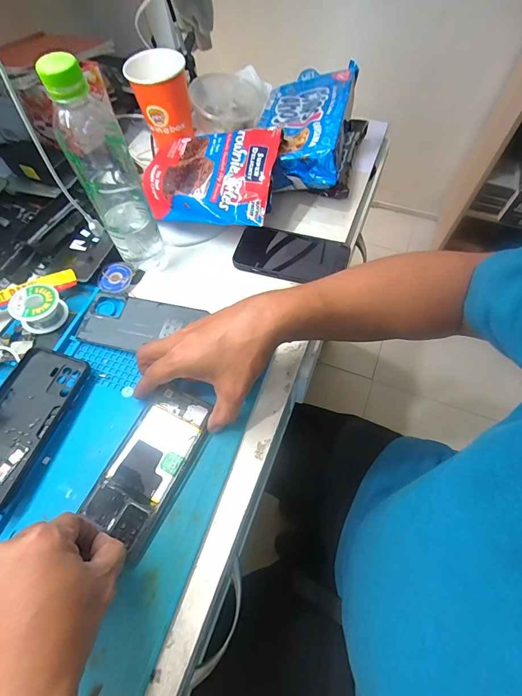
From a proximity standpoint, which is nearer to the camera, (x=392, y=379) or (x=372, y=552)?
(x=372, y=552)

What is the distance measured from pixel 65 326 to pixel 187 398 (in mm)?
192

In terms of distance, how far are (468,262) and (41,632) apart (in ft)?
1.472

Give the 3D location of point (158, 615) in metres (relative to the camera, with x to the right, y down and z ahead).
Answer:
(-0.087, 0.228, 0.290)

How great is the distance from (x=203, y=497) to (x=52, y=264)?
369 mm

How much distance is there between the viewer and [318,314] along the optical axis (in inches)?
12.32

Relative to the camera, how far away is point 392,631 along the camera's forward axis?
27.0 centimetres

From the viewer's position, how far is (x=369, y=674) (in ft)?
0.931

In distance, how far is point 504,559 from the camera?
0.727ft

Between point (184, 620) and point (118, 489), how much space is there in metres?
0.126

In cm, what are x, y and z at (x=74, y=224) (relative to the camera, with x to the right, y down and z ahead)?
(-25.6, -16.9, 46.6)

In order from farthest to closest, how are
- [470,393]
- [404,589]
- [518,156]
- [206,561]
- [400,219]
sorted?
[400,219] → [470,393] → [518,156] → [206,561] → [404,589]

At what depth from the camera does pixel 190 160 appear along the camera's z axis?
477 mm

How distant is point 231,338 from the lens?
300 millimetres

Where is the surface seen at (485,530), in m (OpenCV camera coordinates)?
(0.162, 0.132, 0.245)

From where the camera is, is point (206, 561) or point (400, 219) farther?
point (400, 219)

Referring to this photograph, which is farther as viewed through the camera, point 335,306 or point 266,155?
point 266,155

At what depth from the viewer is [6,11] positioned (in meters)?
0.659

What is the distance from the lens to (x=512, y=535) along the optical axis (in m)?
0.222

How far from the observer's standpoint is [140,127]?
61.0cm

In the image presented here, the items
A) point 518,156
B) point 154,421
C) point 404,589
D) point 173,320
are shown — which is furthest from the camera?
point 518,156

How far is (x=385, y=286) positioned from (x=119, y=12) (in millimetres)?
693

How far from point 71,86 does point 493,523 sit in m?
0.470
